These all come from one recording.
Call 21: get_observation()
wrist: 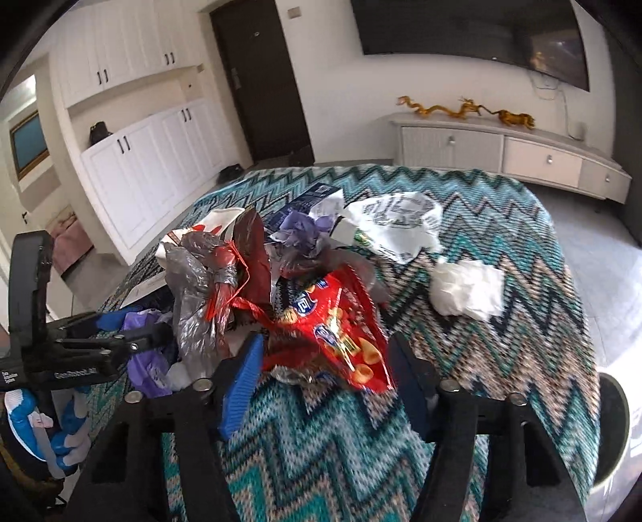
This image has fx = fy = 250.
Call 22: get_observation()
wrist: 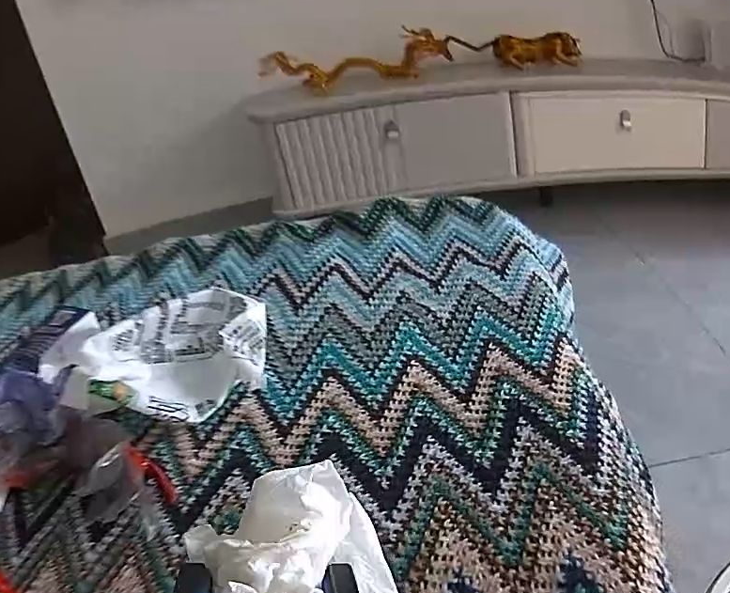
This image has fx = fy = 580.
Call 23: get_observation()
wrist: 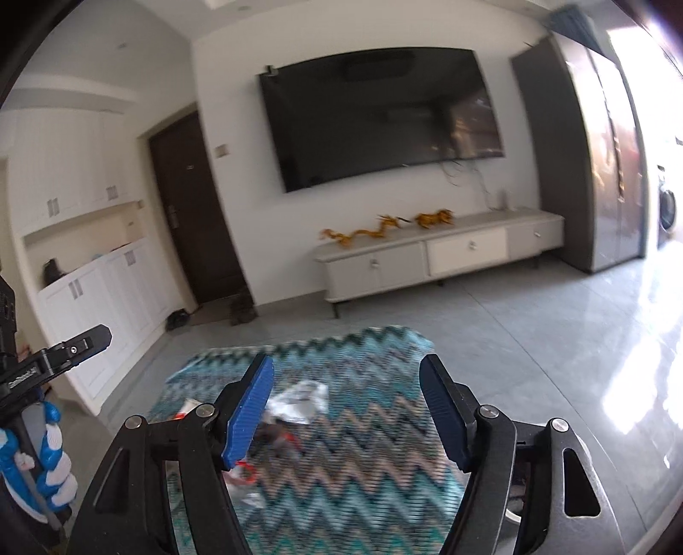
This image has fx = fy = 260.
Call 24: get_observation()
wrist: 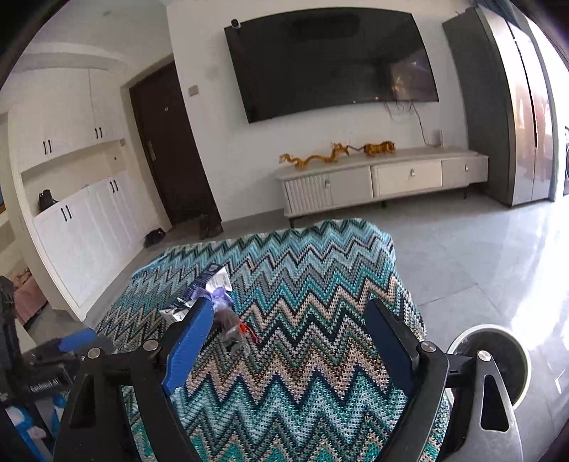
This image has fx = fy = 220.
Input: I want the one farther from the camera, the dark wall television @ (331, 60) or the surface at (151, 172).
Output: surface at (151, 172)
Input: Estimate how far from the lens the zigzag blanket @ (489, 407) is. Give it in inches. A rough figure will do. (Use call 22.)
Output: 10
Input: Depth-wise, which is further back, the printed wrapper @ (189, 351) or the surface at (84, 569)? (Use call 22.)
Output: printed wrapper @ (189, 351)
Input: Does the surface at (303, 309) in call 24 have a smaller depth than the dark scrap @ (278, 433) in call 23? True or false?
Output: true
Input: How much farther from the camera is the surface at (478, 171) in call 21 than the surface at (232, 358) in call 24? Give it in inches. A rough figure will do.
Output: 3
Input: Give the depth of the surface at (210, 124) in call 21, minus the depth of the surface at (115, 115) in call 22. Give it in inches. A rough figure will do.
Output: 14
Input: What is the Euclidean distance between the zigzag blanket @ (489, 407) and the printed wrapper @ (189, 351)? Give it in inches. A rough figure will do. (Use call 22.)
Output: 6
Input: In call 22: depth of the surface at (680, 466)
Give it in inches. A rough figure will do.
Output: 31
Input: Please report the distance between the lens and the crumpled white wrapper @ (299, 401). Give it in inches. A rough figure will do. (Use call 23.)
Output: 16
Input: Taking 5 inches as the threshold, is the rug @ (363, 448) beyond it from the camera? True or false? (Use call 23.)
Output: true
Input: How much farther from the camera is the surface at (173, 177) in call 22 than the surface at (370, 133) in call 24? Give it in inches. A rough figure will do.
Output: 9
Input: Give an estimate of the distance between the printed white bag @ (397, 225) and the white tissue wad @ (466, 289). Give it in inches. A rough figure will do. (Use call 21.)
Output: 4
